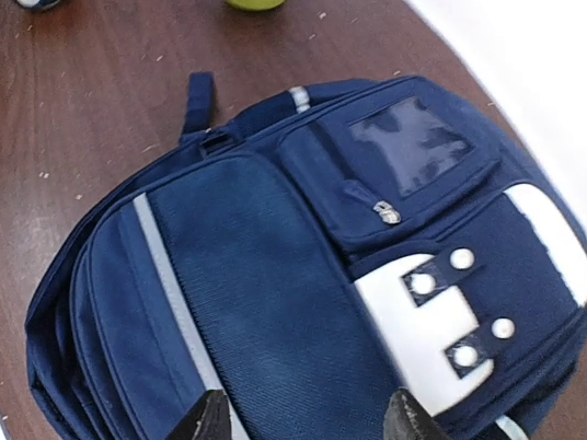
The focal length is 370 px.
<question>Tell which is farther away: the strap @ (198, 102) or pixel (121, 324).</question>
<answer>the strap @ (198, 102)</answer>
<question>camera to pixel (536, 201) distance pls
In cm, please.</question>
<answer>25.1 cm</answer>
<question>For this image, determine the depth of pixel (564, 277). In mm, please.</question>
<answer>229 mm</answer>
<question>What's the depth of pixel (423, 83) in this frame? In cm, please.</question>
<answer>31.8 cm</answer>
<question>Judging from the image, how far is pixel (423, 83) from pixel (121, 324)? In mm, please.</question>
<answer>320 mm</answer>
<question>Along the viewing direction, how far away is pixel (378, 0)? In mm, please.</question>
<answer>519 mm</answer>
